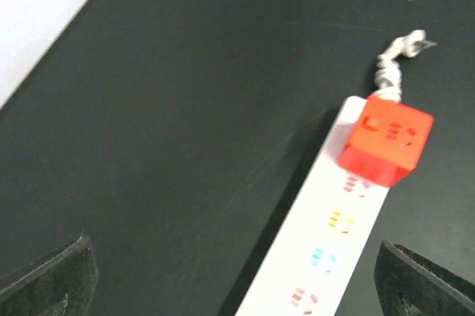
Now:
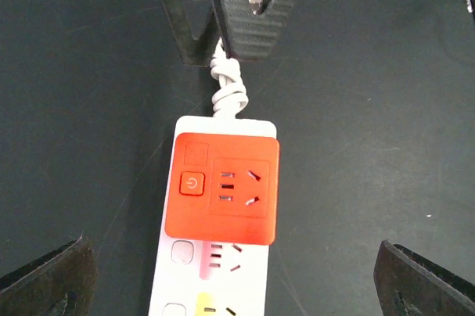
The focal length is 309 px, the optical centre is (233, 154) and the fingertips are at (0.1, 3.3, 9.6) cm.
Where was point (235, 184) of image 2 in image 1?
[398, 132]
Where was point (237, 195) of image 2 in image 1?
[397, 138]
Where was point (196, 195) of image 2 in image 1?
[373, 129]
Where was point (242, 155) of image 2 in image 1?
[407, 117]
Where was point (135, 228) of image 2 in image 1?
[292, 154]
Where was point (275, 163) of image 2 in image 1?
[427, 129]
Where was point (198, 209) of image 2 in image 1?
[372, 136]
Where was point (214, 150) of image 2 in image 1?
[390, 110]
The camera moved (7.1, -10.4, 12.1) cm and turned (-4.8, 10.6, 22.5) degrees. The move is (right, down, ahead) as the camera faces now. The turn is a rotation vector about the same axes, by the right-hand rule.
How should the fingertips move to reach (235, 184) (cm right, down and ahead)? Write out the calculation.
Same point in image 1: (398, 132)
Lens distortion: small
Corrected for the turn = (398, 132) rotated by (4.8, -10.6, -22.5) degrees = (310, 61)
Parallax in y = 61 − 184 = -123 px
Pixels from centre = 61 − 154 = -93 px
Depth = (focal length × move down − pixels from centre × move ahead) / parallax = (309 × (-10.4) − (-93) × 12.1) / (-123) = (-3213.6 − (-1125.3)) / (-123) = -2088.3 / (-123) = 17.0 cm
Right of the camera = (x − centre x) × depth / focal length = (235 − 233) × 17.0 / 309 = 0.1 cm
Down from the camera = (y − centre y) × depth / focal length = (184 − 154) × 17.0 / 309 = 1.7 cm
Offset = (right, down, depth) − fingertips = (0.1, 1.7, 17.0) − (0.1, 3.3, 9.6) = (0.0, -1.6, 7.4) cm
Would the fingertips close on that exact spot? no
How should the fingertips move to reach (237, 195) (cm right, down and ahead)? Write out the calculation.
Same point in image 1: (397, 138)
Lens distortion: small
Corrected for the turn = (397, 138) rotated by (4.8, -10.6, -22.5) degrees = (311, 67)
Parallax in y = 67 − 195 = -128 px
Pixels from centre = 67 − 154 = -87 px
Depth = (focal length × move down − pixels from centre × move ahead) / parallax = (309 × (-10.4) − (-87) × 12.1) / (-128) = (-3213.6 − (-1052.7)) / (-128) = -2160.9 / (-128) = 16.9 cm
Right of the camera = (x − centre x) × depth / focal length = (237 − 233) × 16.9 / 309 = 0.2 cm
Down from the camera = (y − centre y) × depth / focal length = (195 − 154) × 16.9 / 309 = 2.2 cm
Offset = (right, down, depth) − fingertips = (0.2, 2.2, 16.9) − (0.1, 3.3, 9.6) = (0.1, -1.1, 7.3) cm
Would the fingertips close on that exact spot? no
